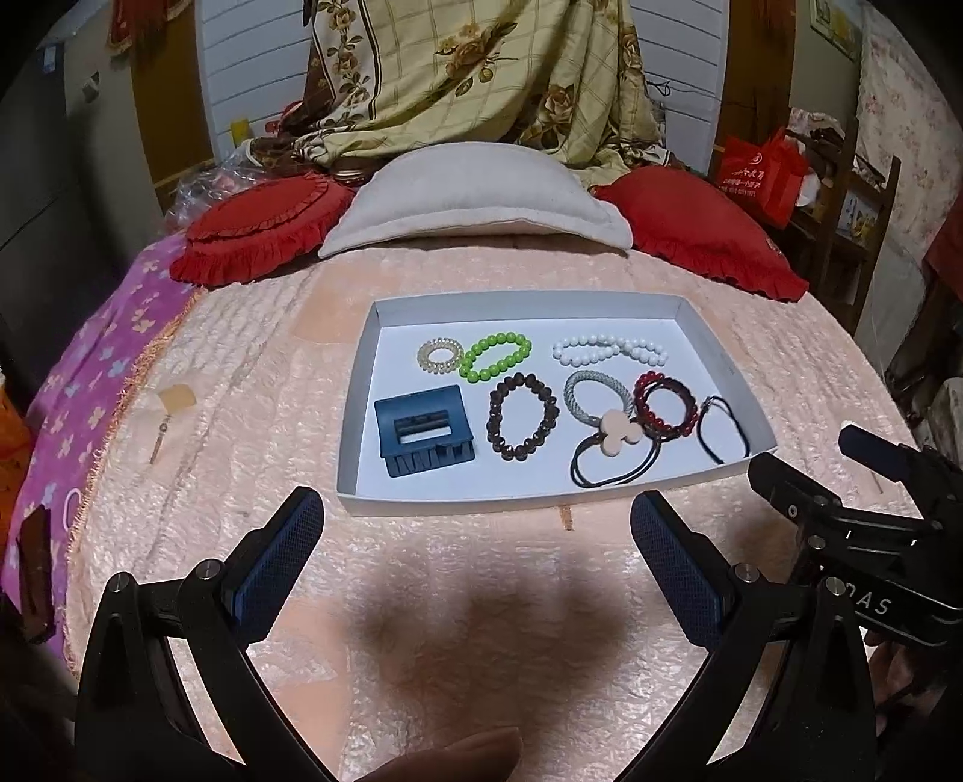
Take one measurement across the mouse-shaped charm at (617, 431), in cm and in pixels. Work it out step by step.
Actual span ~ 2.8 cm
Edges: (606, 412), (624, 444)
Span in pixels = sqrt((624 - 606)**2 + (444 - 412)**2) = 37 px
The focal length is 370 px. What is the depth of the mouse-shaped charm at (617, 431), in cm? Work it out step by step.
Depth = focal length * actual span / span in pixels = 370 * 2.8 / 37 = 28.0 cm
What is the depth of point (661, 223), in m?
0.482
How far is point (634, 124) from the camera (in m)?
0.780
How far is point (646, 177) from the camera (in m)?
0.539
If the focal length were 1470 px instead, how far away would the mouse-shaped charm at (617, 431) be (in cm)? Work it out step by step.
Depth = focal length * actual span / span in pixels = 1470 * 2.8 / 37 = 111.2 cm
